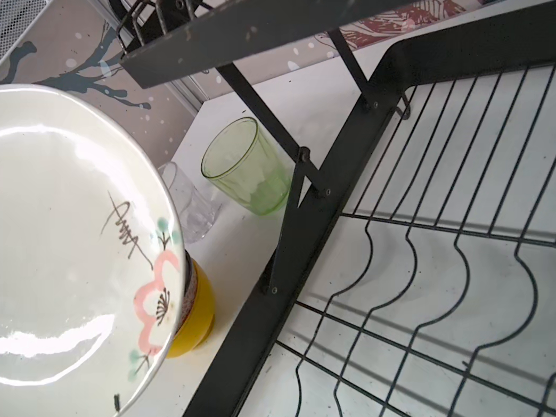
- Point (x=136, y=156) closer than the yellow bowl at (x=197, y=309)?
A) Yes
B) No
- A) Yes
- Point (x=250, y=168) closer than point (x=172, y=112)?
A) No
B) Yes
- B) Yes
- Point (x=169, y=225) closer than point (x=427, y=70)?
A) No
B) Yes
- B) Yes
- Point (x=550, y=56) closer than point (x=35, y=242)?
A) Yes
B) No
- B) No
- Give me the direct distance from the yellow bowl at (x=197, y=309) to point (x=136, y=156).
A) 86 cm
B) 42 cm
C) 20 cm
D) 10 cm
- C) 20 cm
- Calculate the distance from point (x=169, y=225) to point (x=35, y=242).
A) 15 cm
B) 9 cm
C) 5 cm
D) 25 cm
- B) 9 cm
